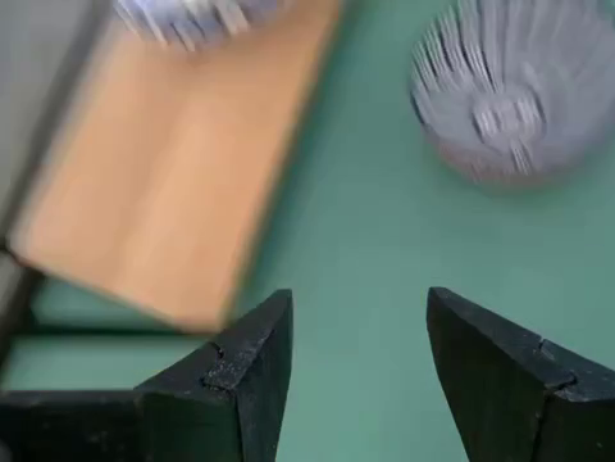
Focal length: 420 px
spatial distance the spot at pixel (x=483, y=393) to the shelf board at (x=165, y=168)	28.7 centimeters.
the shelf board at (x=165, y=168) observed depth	31.5 centimeters.
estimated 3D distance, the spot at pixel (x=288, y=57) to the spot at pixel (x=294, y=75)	1.7 centimeters.
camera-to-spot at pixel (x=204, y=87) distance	32.4 centimeters.
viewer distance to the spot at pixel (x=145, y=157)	32.4 centimeters.
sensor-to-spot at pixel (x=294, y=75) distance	30.3 centimeters.
